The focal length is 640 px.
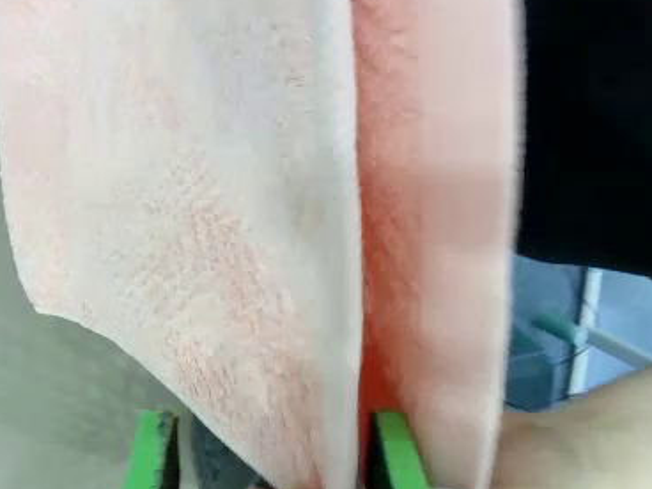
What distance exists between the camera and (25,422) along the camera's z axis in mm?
489

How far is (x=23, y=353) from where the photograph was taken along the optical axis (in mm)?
477

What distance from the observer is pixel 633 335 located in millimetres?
2209

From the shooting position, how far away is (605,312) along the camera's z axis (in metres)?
2.115

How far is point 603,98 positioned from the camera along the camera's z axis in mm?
453

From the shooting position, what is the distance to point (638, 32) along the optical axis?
0.410 metres

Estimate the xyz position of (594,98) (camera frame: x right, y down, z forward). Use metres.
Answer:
(0.210, -0.114, 0.462)

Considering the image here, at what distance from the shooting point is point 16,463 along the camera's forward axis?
1.615ft

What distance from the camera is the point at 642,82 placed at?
0.416 meters

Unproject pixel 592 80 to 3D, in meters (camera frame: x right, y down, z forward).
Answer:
(0.208, -0.127, 0.460)

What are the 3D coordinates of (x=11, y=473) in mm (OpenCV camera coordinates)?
(-274, 202, 491)

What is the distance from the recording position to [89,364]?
0.502 meters
